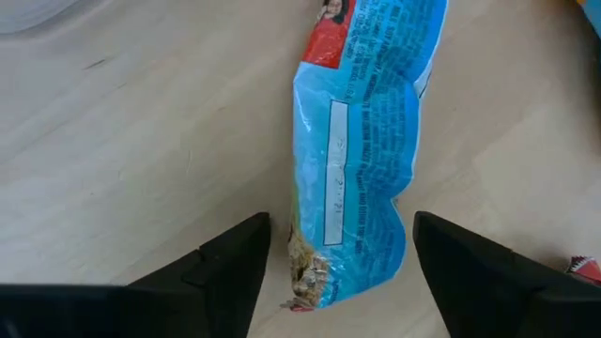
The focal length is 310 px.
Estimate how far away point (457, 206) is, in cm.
12.8
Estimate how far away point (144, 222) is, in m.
0.101
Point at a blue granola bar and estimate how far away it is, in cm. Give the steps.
Pixel: (366, 150)
Opposite edges: (293, 141), (414, 162)
Span in pixels = √((414 − 293)² + (162 − 141)²) = 123 px
True span ≈ 3.8 cm
Depth = focal length × true span / span in pixels = 310 × 3.8 / 123 = 9.6 cm
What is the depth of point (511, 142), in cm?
12.9
